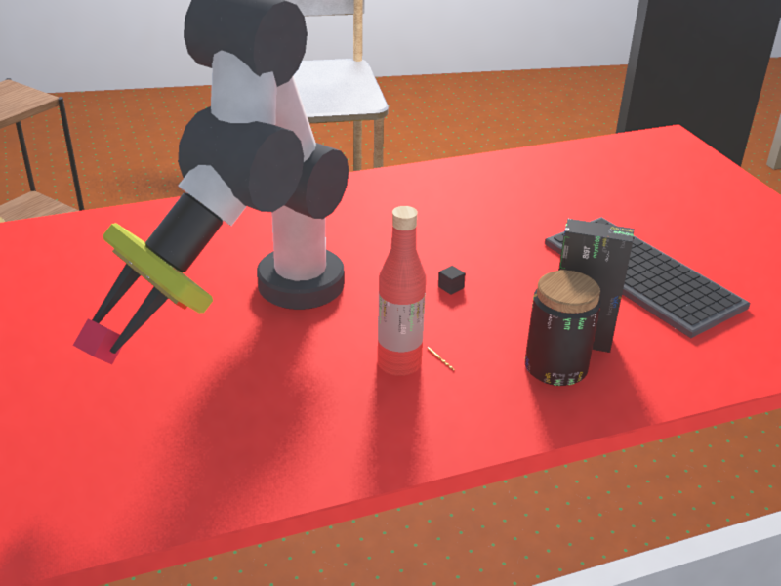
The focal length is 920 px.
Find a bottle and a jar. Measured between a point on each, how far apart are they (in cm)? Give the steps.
Bottle: at (401, 299), depth ≈ 114.5 cm
Jar: at (562, 327), depth ≈ 114.5 cm
Difference in the image plane ≈ 20.4 cm
Depth difference = 114.5 − 114.5 = 0.0 cm
Straight-line distance = √(difference in the image plane² + depth difference²) = √(20.4² + 0.0²) = 20.4 cm
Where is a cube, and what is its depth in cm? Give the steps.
Position in the image: (451, 279)
Edges: (438, 272), (464, 287)
Span in pixels = √((464 − 438)² + (287 − 272)²) = 30 px
True span ≈ 4.6 cm
Depth = focal length × true span ÷ span in pixels = 920 × 4.6 ÷ 30 = 141.1 cm
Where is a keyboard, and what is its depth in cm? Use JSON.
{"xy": [672, 288], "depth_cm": 136.9}
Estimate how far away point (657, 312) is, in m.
1.332
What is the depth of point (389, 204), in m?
1.593
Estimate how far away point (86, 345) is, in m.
1.039
